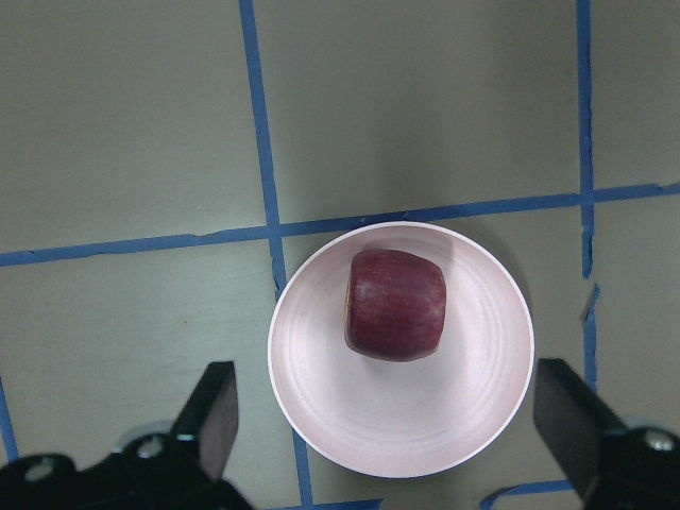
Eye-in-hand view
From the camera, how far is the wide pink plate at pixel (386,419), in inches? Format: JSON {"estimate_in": 15.7}
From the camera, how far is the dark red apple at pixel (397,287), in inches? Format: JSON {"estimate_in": 12.4}
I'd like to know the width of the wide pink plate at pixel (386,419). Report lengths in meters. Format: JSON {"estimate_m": 0.197}
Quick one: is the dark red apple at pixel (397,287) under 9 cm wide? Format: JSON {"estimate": true}
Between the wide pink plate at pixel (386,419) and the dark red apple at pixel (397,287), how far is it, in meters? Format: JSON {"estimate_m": 0.140}
